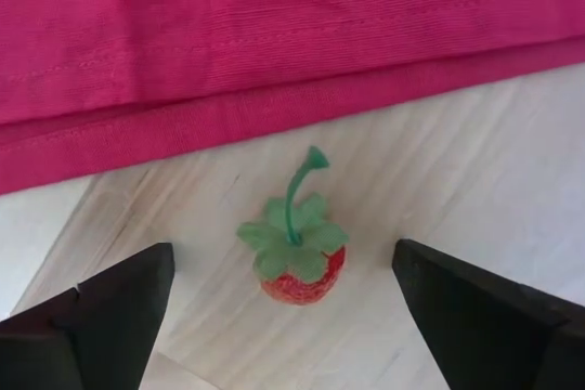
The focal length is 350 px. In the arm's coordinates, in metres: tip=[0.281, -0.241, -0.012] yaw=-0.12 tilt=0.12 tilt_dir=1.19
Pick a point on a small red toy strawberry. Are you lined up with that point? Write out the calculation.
Small red toy strawberry: at (297, 242)
Where the gripper would land: (287, 259)
Gap right in the image ≈ 0.001 m
Gap up in the image ≈ 0.007 m
Image right, in the arm's axes = (cos(yaw), sin(yaw)) = (cos(-0.12), sin(-0.12)) = (0.993, -0.120)
Image up, in the arm's axes = (-sin(yaw), cos(yaw)) = (0.120, 0.993)
Move = gap right · image right + gap up · image up = 0.001 · (0.993, -0.120) + 0.007 · (0.120, 0.993) = (0.002, 0.007) m
Goal = tip + move = (0.281, -0.241) + (0.002, 0.007) = (0.283, -0.234) m
Distance to move = √(0.002² + 0.007²) = 0.007 m
Lined up (within 0.02 m)? 0.007 < 0.02, so yes
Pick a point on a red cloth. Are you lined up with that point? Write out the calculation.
Red cloth: at (65, 88)
Where the gripper would land: (287, 259)
Gap right in the image ≈ -0.061 m
Gap up in the image ≈ 0.051 m
Image right, in the arm's axes = (cos(yaw), sin(yaw)) = (cos(-0.12), sin(-0.12)) = (0.993, -0.120)
Image up, in the arm's axes = (-sin(yaw), cos(yaw)) = (0.120, 0.993)
Move = gap right · image right + gap up · image up = -0.061 · (0.993, -0.120) + 0.051 · (0.120, 0.993) = (-0.054, 0.058) m
Goal = tip + move = (0.281, -0.241) + (-0.054, 0.058) = (0.227, -0.183) m
Distance to move = √((-0.054)² + 0.058²) = 0.079 m
Lined up (within 0.02 m)? 0.079 ≥ 0.02, so no
